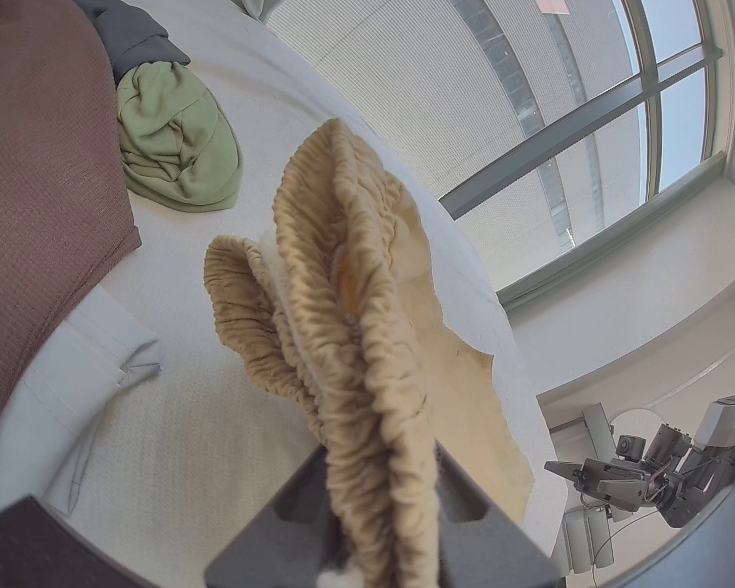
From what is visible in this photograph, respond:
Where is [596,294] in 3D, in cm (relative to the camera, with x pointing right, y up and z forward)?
(172.4, 0.3, 149.7)

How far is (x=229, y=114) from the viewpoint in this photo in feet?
0.715

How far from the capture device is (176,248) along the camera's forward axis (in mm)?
130

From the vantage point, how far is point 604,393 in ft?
5.468

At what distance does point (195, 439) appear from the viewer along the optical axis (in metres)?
0.095

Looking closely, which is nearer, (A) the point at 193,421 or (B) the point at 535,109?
(A) the point at 193,421

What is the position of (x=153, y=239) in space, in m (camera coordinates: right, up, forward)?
(-0.123, 0.032, 0.119)

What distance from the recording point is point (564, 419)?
184.5cm

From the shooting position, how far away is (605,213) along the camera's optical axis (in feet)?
4.883

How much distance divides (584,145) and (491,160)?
0.628 m

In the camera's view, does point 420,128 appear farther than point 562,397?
No

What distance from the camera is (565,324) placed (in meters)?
1.612

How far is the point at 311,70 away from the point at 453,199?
3.377 feet

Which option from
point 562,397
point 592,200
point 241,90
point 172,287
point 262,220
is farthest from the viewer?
point 562,397

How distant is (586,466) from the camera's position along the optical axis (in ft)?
0.788

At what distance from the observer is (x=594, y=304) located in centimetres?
149.3

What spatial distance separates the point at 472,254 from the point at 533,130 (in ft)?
2.701

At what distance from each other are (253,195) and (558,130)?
63.25 inches

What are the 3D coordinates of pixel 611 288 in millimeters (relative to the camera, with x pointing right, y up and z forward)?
(1816, 44, 1425)

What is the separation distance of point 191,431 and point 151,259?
92mm

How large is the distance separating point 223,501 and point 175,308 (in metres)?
0.099

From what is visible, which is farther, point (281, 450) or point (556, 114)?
point (556, 114)

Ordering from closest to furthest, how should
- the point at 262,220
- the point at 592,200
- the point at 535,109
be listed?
the point at 262,220
the point at 535,109
the point at 592,200
